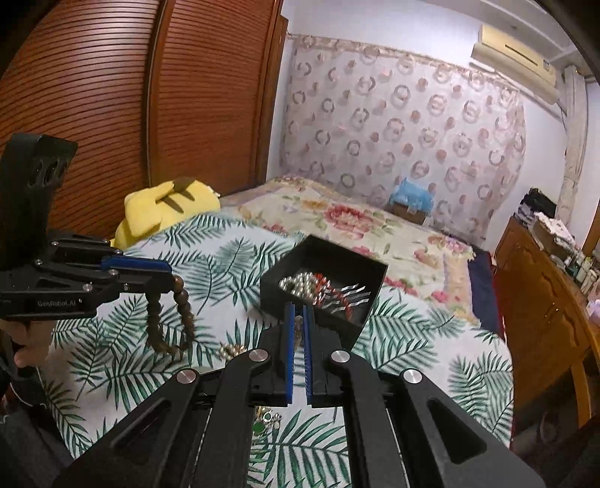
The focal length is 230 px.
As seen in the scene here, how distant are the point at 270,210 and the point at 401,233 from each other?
2.317 feet

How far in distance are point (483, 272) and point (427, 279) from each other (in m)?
0.46

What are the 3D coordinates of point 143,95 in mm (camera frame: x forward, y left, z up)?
(576, 593, 603)

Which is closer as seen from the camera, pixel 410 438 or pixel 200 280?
pixel 410 438

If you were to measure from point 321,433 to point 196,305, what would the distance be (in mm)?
217

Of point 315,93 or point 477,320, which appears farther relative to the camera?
point 315,93

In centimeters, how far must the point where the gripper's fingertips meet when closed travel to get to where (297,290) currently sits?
17.1

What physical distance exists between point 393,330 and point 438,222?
194.2 cm

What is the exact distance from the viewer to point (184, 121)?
78.8 cm

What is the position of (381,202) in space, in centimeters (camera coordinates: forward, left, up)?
(202.7, -77.5, 47.2)

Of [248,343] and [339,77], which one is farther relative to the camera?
[339,77]

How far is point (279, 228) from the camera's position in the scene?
101.0 cm

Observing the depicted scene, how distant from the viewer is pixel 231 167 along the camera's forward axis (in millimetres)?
1196

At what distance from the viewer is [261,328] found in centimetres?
26.8

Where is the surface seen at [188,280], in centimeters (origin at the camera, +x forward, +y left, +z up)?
(31.4, 16.3, -4.1)

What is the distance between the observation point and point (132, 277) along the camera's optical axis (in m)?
0.13

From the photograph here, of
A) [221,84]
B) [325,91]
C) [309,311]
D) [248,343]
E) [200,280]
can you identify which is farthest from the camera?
[325,91]

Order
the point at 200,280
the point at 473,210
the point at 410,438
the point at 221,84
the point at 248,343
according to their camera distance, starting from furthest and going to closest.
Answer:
the point at 473,210
the point at 221,84
the point at 200,280
the point at 248,343
the point at 410,438

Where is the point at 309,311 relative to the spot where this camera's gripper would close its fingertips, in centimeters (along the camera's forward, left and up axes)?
(-1.6, -0.4, 0.8)

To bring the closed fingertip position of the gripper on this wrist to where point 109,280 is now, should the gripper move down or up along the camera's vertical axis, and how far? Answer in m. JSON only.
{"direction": "up", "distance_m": 0.020}

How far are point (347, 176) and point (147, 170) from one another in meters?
1.74

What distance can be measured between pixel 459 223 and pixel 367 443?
219.9cm

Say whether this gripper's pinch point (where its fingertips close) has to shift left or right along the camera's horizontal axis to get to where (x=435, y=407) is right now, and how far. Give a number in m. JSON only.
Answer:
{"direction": "right", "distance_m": 0.043}

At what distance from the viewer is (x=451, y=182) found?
5.295 feet

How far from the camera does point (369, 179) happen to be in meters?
1.98

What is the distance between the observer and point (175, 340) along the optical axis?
0.759 feet

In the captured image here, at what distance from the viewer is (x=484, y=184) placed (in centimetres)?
143.0
